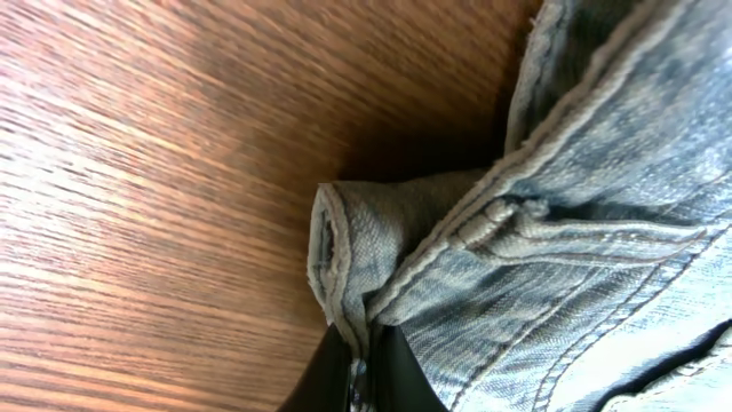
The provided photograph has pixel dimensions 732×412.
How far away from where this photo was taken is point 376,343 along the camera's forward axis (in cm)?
7.9

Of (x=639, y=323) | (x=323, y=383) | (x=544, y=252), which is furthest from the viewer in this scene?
(x=639, y=323)

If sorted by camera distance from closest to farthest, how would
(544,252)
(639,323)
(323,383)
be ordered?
1. (323,383)
2. (544,252)
3. (639,323)

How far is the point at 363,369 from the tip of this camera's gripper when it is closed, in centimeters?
1.7

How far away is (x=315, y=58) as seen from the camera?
68 mm

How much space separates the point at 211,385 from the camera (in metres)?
0.102

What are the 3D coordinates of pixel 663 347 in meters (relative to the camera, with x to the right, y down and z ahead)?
(0.109, 0.051, 0.135)

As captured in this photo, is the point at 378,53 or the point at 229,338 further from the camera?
the point at 229,338

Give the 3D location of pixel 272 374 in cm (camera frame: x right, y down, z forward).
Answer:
(-2.7, 4.8, 10.6)

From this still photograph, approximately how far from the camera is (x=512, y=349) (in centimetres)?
10.8

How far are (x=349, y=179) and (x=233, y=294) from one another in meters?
0.040

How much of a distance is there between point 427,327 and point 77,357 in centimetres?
8.4

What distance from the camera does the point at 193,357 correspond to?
95 millimetres

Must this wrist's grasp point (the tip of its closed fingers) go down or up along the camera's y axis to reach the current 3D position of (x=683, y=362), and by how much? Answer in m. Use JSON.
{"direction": "down", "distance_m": 0.028}

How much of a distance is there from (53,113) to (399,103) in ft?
0.202

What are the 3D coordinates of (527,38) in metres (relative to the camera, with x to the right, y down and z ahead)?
(0.033, -0.034, 0.075)

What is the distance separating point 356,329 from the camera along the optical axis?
0.078 metres

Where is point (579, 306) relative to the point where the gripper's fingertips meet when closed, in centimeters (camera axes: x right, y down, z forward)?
(6.2, -0.5, 1.0)

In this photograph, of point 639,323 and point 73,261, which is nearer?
point 73,261

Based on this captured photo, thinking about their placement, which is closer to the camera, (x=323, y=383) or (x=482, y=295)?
(x=323, y=383)

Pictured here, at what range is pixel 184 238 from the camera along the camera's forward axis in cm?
7.9

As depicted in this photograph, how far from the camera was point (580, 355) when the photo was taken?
121 millimetres

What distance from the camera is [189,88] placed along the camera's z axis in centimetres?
6.5

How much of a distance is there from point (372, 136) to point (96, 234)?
2.32 inches

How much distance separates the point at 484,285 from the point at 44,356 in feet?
0.338

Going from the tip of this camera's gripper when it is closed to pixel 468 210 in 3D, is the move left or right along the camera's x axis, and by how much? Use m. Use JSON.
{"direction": "right", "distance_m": 0.021}

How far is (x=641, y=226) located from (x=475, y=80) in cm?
5.6
